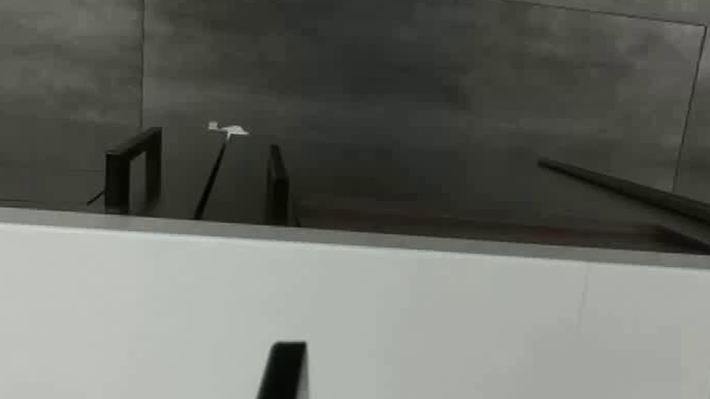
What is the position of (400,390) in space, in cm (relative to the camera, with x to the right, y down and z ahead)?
(2.5, 10.4, 40.2)

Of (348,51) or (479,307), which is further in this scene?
(348,51)

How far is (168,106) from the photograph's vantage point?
64.90 inches

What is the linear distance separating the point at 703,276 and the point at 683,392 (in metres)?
0.069

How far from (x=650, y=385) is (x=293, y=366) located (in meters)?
0.336

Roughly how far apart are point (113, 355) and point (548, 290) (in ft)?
0.752

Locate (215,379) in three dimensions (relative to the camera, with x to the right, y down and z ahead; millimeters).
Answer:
(-73, 95, 390)

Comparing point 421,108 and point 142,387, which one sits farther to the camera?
point 421,108

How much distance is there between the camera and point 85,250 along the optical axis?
0.371 m

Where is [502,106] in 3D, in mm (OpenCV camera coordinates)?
(330, -206, 1720)

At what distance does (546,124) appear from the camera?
173.7 cm

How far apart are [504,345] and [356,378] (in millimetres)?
82

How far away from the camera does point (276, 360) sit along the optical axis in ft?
0.480

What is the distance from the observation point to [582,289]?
401 millimetres

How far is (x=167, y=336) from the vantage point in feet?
1.257

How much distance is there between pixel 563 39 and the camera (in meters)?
1.712

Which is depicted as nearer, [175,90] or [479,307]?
[479,307]

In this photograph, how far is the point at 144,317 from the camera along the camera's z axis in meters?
0.380

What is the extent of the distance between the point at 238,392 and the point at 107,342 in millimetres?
71

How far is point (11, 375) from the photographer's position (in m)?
0.379

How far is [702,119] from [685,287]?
4.983ft
